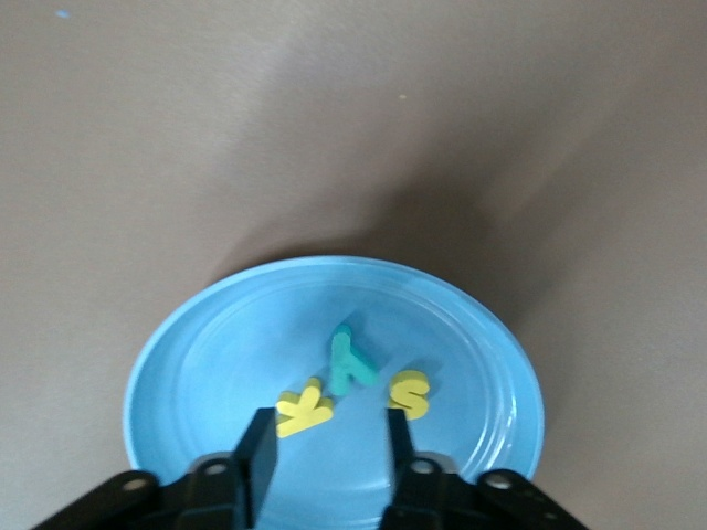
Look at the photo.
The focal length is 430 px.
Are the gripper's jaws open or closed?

Open

What is the true 3D distance from the blue plate located at (x=165, y=364) to pixel (x=616, y=94), in centimeters? Return JSON.

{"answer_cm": 22.5}

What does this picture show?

A black two-jawed gripper reaches over a round blue plate holding two yellow letters and one teal letter on a plain greyish-beige surface.

In this photo, does pixel (x=560, y=354) lie less than 50 cm from the point the shot was taken from? Return JSON.

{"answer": true}

depth of the blue plate located at (x=165, y=364) relative to pixel (x=256, y=462), how much more
(in centimeters) Return JSON.

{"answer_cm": 6.8}

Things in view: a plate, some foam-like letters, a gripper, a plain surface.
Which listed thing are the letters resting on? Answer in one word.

Plate

How far does the camera sit from pixel (x=616, y=94), in centimeters? Return JSON.

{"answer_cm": 17.0}

